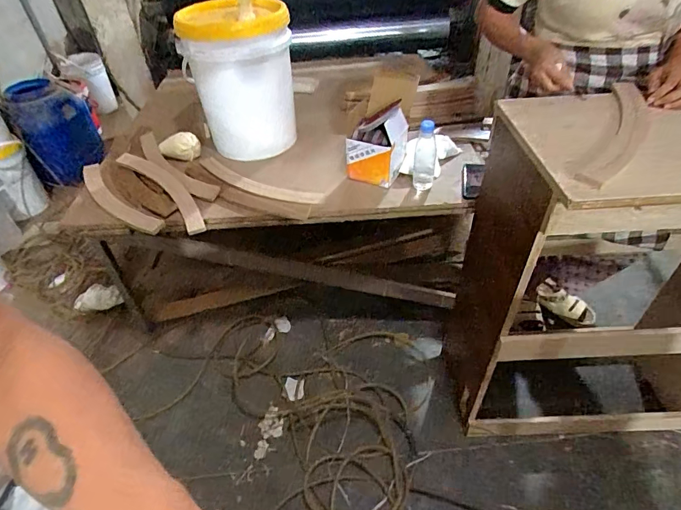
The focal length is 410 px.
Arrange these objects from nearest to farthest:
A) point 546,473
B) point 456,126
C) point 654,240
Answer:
1. point 654,240
2. point 546,473
3. point 456,126

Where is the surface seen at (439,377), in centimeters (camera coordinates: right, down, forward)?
(34.4, 42.7, 144.4)

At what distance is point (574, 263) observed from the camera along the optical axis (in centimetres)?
146.3

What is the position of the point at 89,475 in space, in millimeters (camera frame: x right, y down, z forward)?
(-166, 146, 274)

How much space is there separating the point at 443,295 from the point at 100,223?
110.9 cm

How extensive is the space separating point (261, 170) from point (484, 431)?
107.0cm

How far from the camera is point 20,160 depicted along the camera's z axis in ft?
7.448

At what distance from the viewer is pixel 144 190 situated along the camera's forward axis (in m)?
1.196

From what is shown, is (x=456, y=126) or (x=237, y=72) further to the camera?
(x=456, y=126)

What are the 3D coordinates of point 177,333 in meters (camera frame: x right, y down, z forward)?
(-0.665, 0.321, 1.694)

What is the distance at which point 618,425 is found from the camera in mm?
1273

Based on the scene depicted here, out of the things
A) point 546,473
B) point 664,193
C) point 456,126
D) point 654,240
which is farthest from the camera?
point 456,126

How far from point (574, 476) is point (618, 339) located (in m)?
0.543

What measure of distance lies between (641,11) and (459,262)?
3.344ft

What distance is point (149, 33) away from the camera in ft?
6.677

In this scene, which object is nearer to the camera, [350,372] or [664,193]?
[664,193]

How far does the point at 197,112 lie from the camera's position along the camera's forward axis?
1.790 meters

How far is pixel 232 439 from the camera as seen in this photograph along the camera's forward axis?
4.444 feet

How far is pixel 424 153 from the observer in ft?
3.684

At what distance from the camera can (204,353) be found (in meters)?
1.615

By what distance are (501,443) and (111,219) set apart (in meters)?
1.325

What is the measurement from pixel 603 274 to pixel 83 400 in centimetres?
156.2
